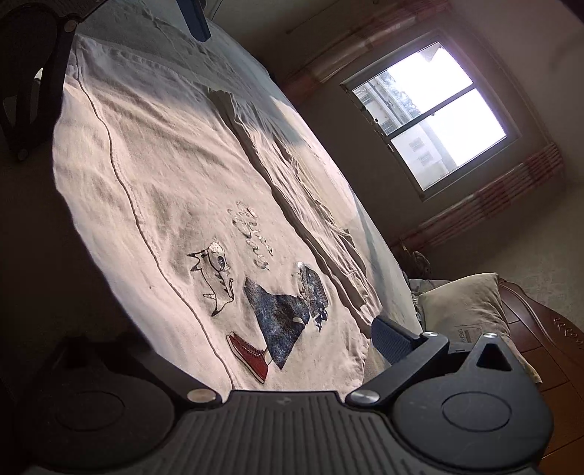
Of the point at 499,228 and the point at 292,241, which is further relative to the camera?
the point at 499,228

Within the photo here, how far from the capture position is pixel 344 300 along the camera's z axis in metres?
0.412

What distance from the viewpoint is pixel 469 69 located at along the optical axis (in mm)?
2126

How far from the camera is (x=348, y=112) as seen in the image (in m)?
2.567

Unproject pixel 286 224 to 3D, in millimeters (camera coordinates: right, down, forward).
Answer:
(-7, -19, 395)

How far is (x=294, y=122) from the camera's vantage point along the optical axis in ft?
3.471

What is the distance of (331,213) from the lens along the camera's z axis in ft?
2.166

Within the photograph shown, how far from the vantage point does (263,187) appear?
0.394m

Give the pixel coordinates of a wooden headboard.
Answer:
(545, 331)

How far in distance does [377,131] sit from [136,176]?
2.740 meters

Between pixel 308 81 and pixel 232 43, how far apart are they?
1.495m

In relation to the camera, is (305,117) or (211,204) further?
(305,117)

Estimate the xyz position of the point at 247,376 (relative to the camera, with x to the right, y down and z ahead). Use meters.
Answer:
(-0.030, 0.096, 0.173)

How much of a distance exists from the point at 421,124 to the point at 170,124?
2.900 meters

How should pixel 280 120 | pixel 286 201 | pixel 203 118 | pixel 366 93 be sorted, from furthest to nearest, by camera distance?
pixel 366 93, pixel 280 120, pixel 286 201, pixel 203 118

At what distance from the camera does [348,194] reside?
3.869 ft

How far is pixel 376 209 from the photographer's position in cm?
264.6

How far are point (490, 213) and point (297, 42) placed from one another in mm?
2573
